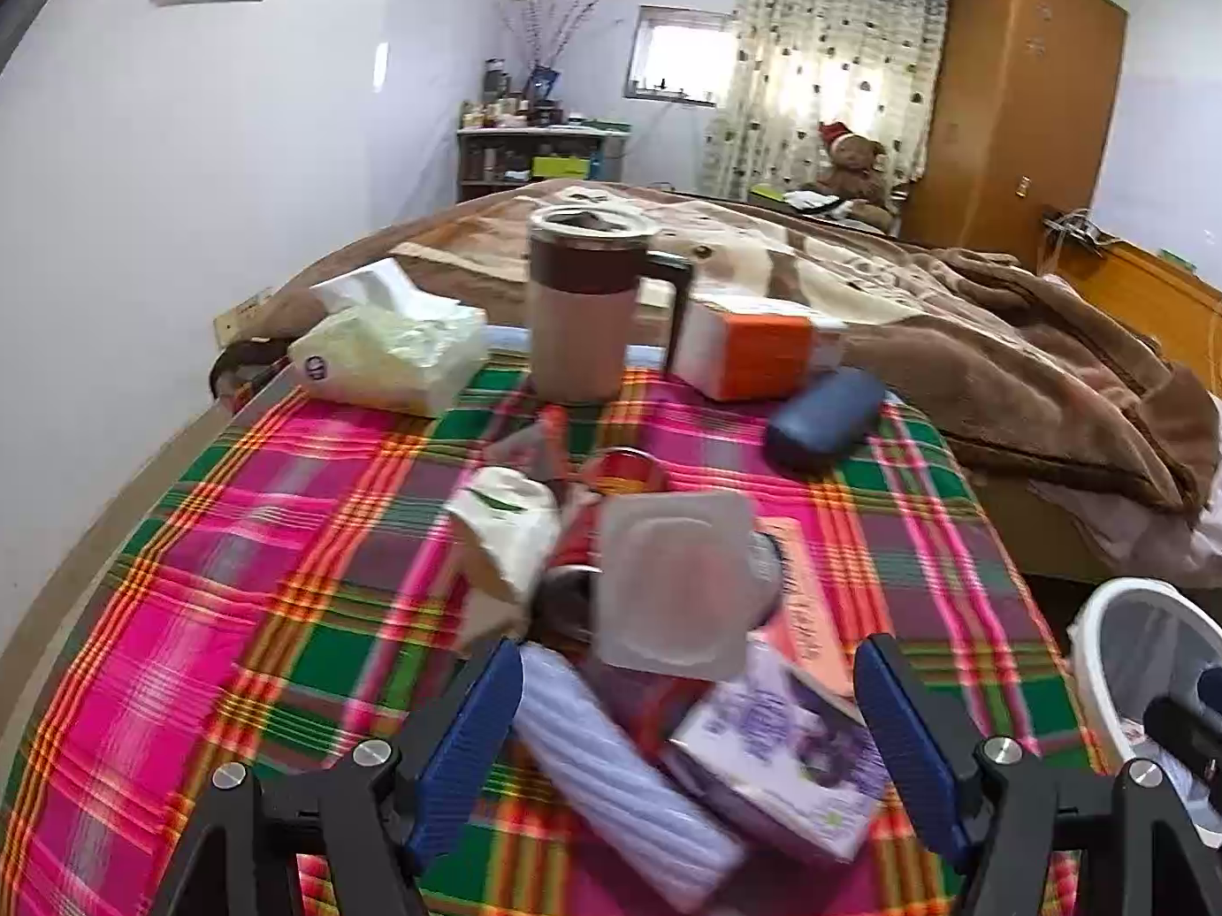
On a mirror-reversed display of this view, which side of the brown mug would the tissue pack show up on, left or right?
Right.
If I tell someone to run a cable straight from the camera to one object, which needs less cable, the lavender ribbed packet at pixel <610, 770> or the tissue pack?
The lavender ribbed packet.
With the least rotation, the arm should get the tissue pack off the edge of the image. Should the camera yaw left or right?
Right.
